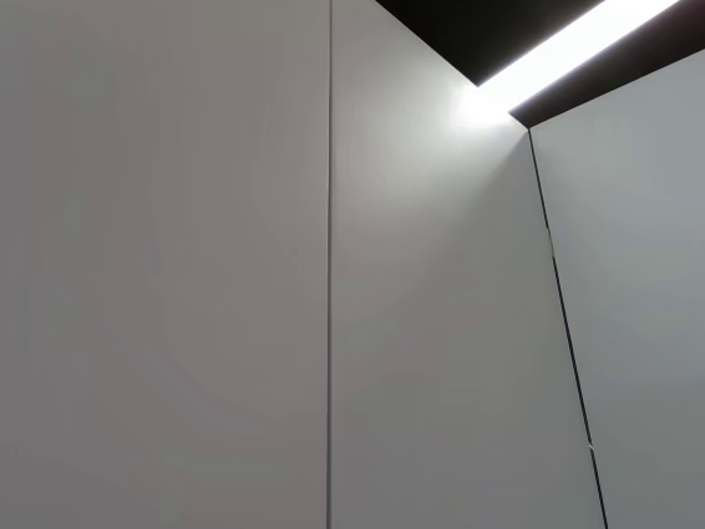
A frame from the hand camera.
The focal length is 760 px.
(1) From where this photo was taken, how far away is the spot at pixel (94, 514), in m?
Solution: 0.403 m
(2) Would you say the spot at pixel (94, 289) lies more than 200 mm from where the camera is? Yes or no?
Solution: yes
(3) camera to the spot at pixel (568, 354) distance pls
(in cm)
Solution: 95.0 cm
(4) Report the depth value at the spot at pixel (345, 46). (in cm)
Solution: 78.5 cm
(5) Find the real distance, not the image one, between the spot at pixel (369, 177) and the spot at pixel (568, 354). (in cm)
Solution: 38.8 cm
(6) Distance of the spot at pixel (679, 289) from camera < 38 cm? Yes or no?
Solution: no
